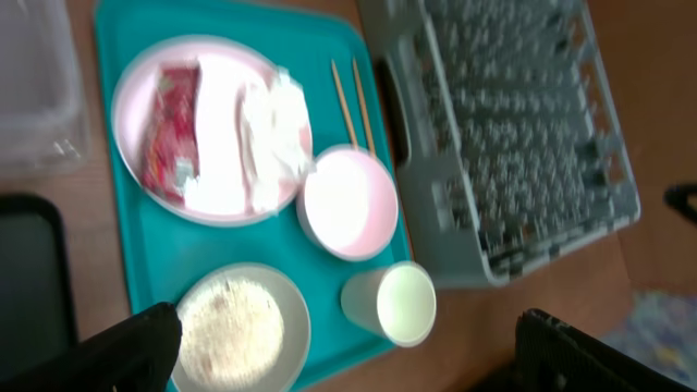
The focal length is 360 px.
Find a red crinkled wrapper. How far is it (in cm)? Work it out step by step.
Position in the image: (170, 151)
Endpoints: (170, 200), (171, 66)
Span in the image = √((171 − 170)² + (200 − 66)²) = 134 px
Physical span ≈ 12.6 cm
Distance from the camera = focal length × physical span ÷ span in the image = 360 × 12.6 ÷ 134 = 33.9 cm
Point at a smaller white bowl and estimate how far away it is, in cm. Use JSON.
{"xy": [346, 196], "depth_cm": 42.0}
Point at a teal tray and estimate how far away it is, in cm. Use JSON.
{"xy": [175, 249], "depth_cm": 32.0}
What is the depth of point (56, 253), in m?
0.274
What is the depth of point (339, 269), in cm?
40.7
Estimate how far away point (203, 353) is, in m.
0.309
